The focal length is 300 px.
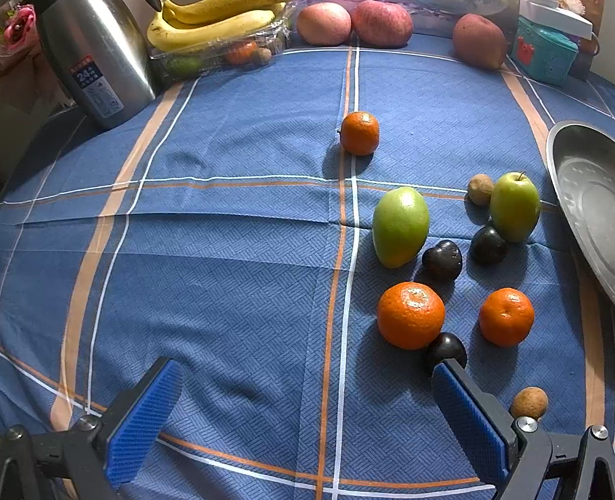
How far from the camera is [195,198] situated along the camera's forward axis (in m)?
0.24

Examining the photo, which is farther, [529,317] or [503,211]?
[503,211]

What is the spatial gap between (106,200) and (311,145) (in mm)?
216

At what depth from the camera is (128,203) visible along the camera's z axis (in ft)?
0.83

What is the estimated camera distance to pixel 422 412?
5.92 inches

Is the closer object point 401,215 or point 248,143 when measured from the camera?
point 401,215

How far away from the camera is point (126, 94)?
302 mm

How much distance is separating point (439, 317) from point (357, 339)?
53 mm

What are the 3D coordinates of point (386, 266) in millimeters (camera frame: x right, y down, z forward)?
(52, 11, 195)

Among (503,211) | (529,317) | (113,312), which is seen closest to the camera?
(529,317)

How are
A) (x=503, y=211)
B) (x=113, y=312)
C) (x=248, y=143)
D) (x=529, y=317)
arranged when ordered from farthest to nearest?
1. (x=248, y=143)
2. (x=113, y=312)
3. (x=503, y=211)
4. (x=529, y=317)

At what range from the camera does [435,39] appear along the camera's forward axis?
0.34 m

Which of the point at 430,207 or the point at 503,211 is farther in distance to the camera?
the point at 430,207

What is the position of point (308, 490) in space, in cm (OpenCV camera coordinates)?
(0.1, 14.1, 13.6)

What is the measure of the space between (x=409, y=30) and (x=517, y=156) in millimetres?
220

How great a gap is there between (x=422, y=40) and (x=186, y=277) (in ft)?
1.41

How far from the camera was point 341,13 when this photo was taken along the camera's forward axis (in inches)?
11.85

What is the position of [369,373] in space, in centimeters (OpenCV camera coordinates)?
(3.7, 7.3, 16.7)

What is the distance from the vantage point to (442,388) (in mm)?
95

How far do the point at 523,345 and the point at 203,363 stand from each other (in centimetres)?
21.7

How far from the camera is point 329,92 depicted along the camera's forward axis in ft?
0.93

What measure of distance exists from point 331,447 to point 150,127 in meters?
0.37

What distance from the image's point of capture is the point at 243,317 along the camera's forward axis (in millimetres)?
192
